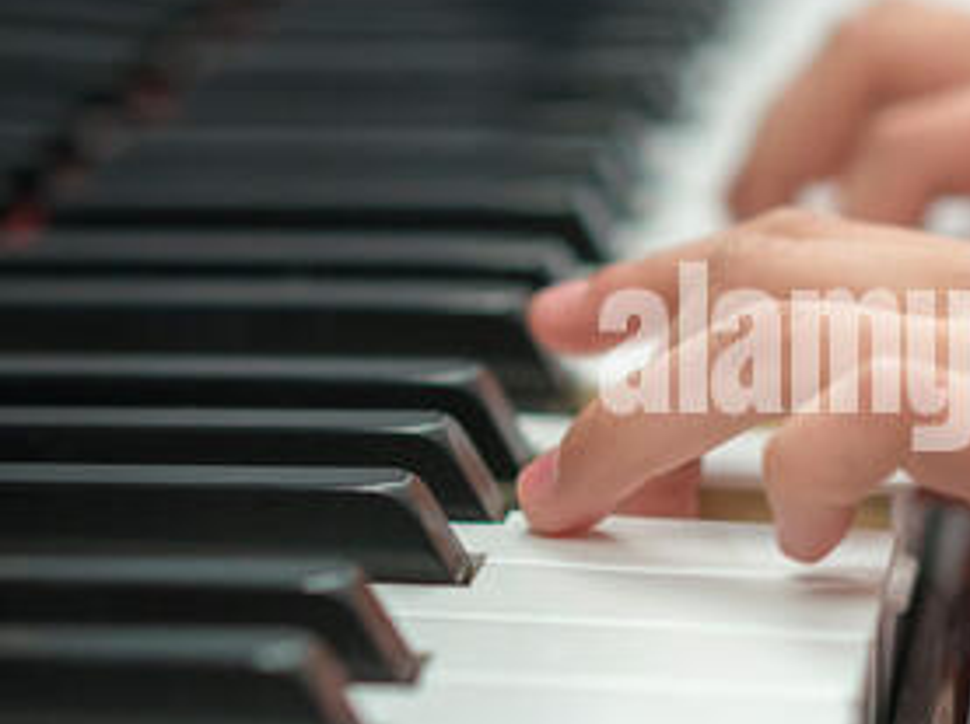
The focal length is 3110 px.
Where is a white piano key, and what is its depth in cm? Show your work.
Pixel: (635, 652)
Edges: (407, 638), (866, 662)
Apparent size = sqrt((866 - 407)^2 + (662 - 638)^2) = 460 px
Real size ≈ 5.3 cm
Depth = focal length * real size / apparent size = 3110 * 5.3 / 460 = 35.8 cm
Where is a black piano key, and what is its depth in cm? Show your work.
Pixel: (358, 211)
Edges: (50, 204), (611, 218)
Apparent size = sqrt((611 - 50)^2 + (218 - 204)^2) = 561 px
Real size ≈ 8.4 cm
Depth = focal length * real size / apparent size = 3110 * 8.4 / 561 = 46.6 cm
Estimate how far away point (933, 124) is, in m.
0.484
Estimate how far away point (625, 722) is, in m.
0.348
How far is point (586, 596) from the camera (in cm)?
37.2
